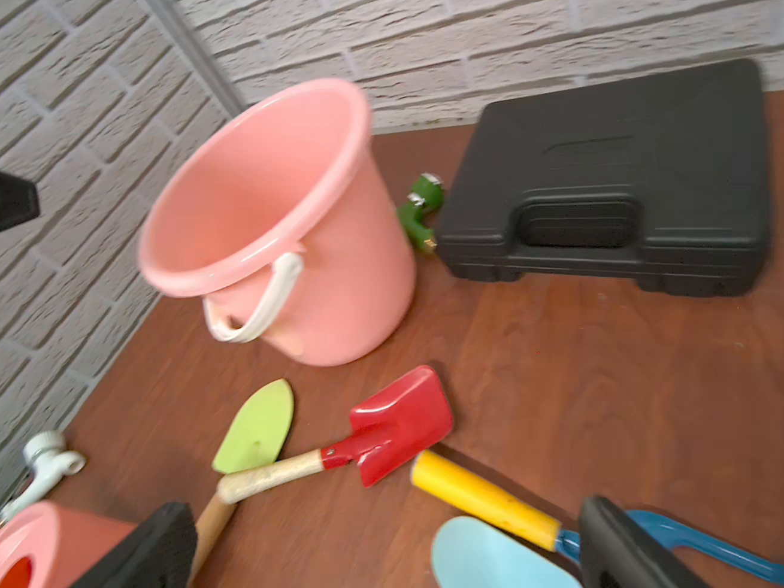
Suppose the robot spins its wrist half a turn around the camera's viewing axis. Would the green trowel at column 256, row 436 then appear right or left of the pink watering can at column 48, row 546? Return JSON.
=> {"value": "left"}
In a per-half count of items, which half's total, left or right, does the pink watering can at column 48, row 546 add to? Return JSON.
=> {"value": "left"}
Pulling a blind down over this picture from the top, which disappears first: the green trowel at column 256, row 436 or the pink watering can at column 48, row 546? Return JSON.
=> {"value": "the green trowel"}
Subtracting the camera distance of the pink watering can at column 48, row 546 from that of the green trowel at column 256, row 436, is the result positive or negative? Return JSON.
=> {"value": "positive"}
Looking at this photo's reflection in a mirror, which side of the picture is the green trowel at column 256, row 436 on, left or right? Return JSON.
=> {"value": "right"}
